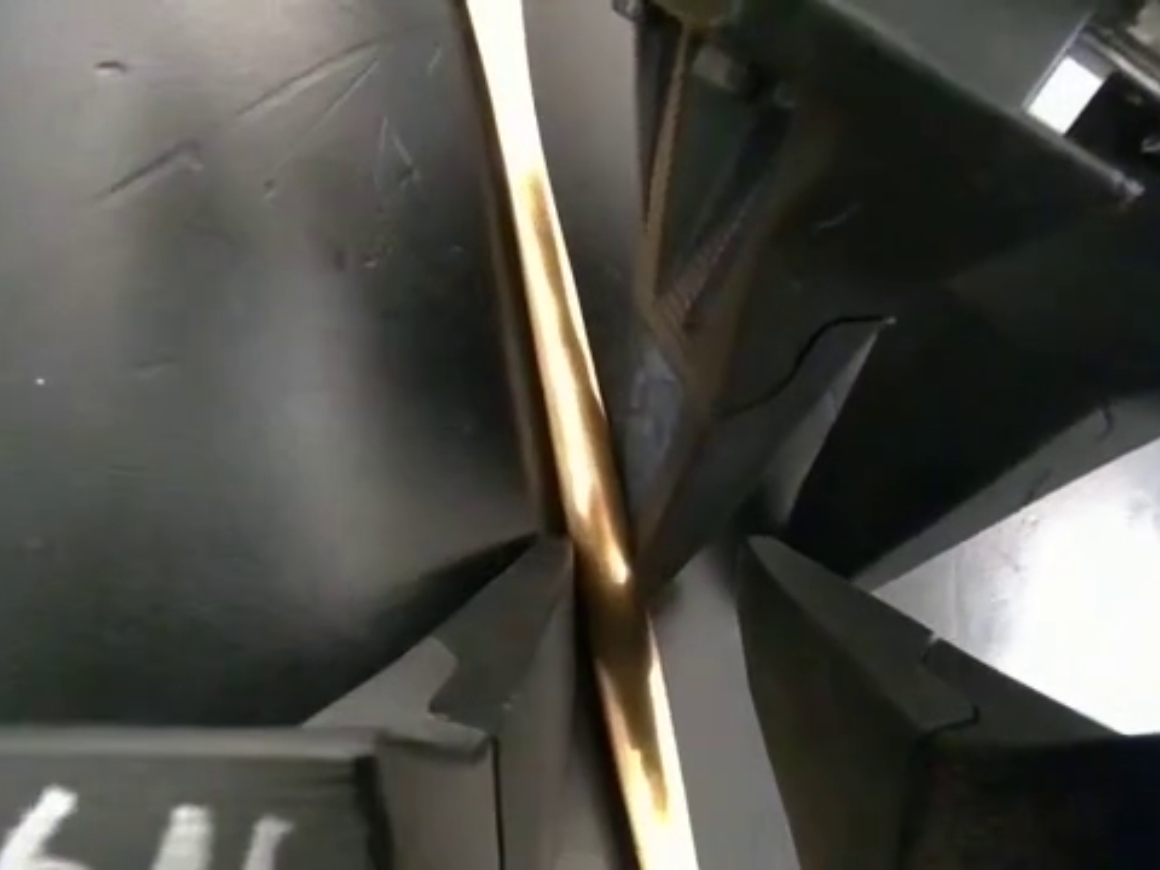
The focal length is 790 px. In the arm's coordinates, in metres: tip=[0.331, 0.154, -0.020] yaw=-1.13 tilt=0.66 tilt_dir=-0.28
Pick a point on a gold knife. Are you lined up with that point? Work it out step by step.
Gold knife: at (571, 460)
Spot straight below the gripper: (654, 571)
Error right in the picture ≈ -0.012 m
Error up in the picture ≈ 0.015 m
Picture right, in the arm's axes = (cos(yaw), sin(yaw)) = (cos(-1.13), sin(-1.13)) = (0.427, -0.904)
Picture up, in the arm's axes = (-sin(yaw), cos(yaw)) = (0.904, 0.427)
Move = error right × picture right + error up × picture up = -0.012 × (0.427, -0.904) + 0.015 × (0.904, 0.427) = (0.008, 0.017) m
Goal = tip + move = (0.331, 0.154) + (0.008, 0.017) = (0.339, 0.171) m
Distance to move = √(0.008² + 0.017²) = 0.019 m
Lined up (within 0.02 m)? 0.019 < 0.02, so yes
